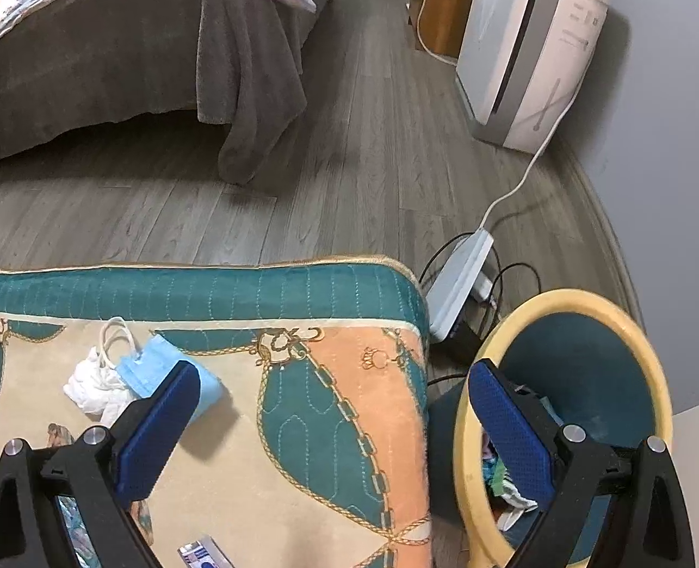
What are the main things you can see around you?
Patterned cloth, crumpled white and blue items, bin, cables, white appliance, grey fabric
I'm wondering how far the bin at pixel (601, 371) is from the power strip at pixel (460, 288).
The actual distance between the power strip at pixel (460, 288) and the bin at pixel (601, 371) is close to 246 mm.
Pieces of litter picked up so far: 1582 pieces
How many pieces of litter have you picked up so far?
1582 pieces
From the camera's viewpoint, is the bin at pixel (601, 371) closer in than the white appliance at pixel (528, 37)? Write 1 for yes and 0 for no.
1
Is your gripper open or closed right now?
Open
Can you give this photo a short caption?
Gripper above a patterned cloth and a bin
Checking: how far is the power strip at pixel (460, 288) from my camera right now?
From the viewpoint of this photo, the power strip at pixel (460, 288) is 480 mm away.
